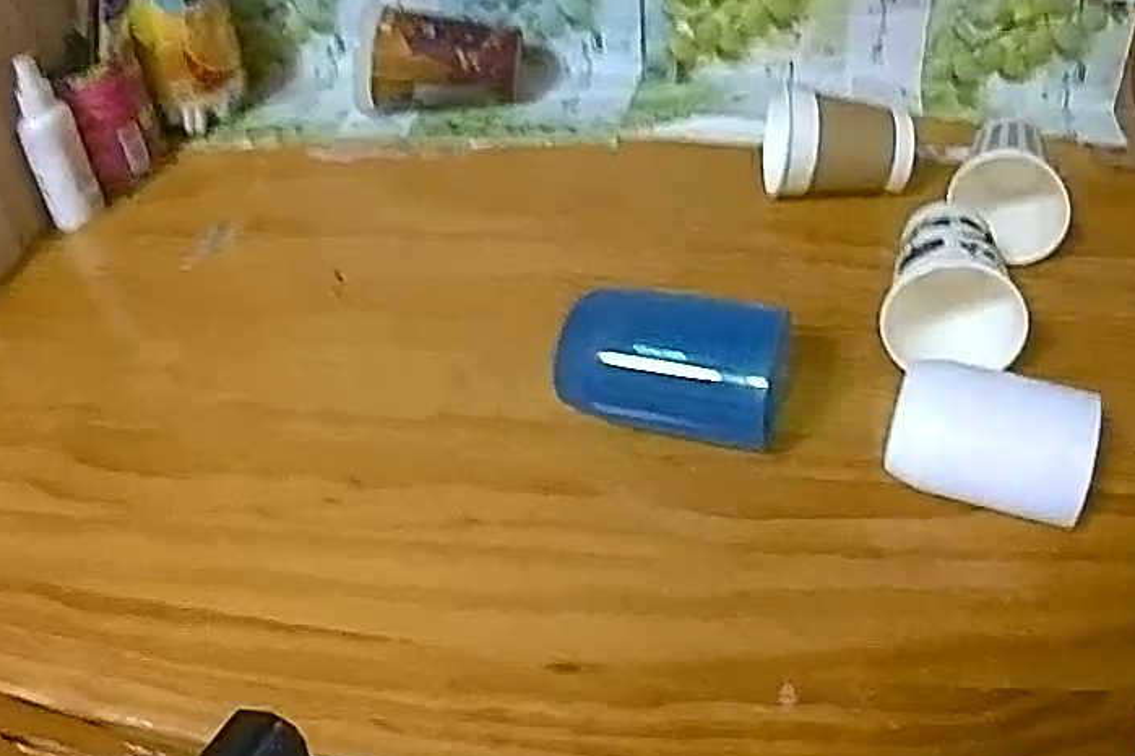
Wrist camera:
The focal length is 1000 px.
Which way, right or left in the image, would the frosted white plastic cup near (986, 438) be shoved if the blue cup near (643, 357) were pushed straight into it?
right
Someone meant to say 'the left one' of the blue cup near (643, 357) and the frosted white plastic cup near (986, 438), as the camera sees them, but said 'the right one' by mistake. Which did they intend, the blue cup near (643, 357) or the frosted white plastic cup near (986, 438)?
the blue cup
